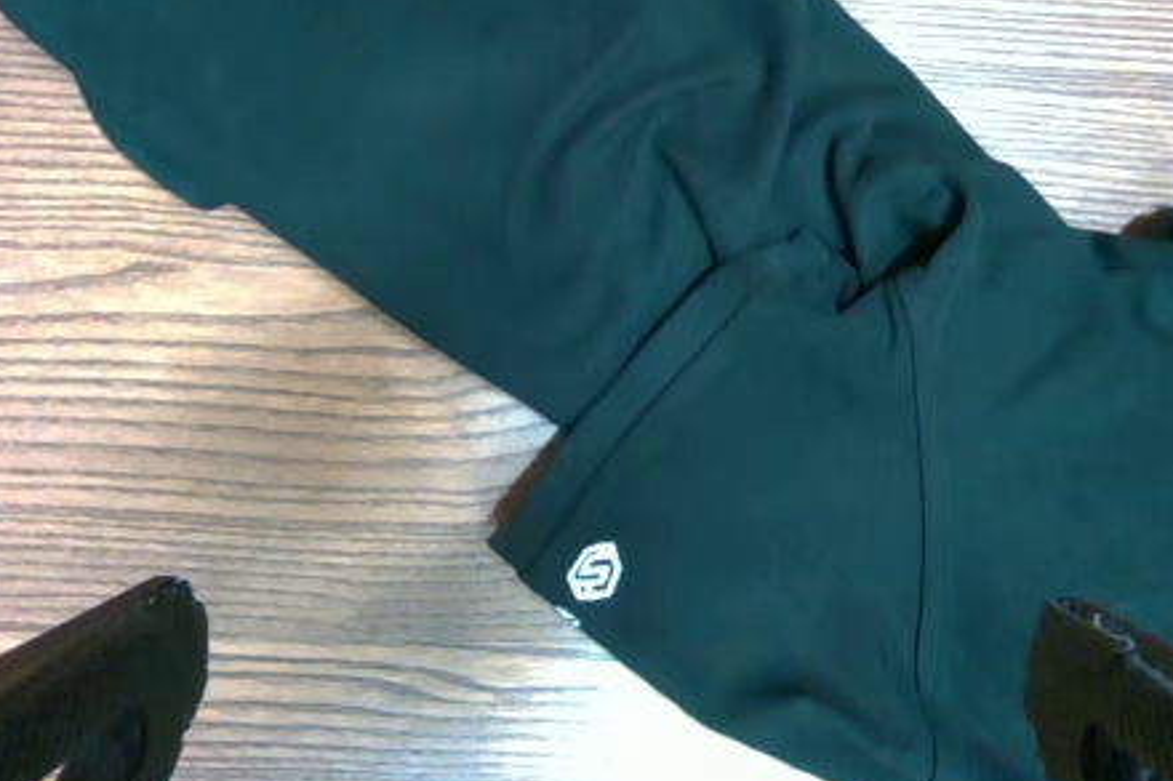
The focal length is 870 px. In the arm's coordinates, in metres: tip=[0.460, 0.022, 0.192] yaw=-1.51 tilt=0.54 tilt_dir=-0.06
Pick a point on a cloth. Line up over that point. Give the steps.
Cloth: pixel (566, 134)
Spot straight below the gripper: (572, 468)
Error right in the image ~ -0.005 m
Error up in the image ~ 0.114 m
Image right, in the arm's axes = (cos(yaw), sin(yaw)) = (cos(-1.51), sin(-1.51)) = (0.061, -0.998)
Image up, in the arm's axes = (-sin(yaw), cos(yaw)) = (0.998, 0.061)
Move = error right * image right + error up * image up = -0.005 * (0.061, -0.998) + 0.114 * (0.998, 0.061) = (0.113, 0.012) m
New position = tip + move = (0.460, 0.022) + (0.113, 0.012) = (0.573, 0.034) m
Distance to move = sqrt(0.113**2 + 0.012**2) = 0.114 m
Lined up already (within 0.02 m)? 0.114 >= 0.02, so no
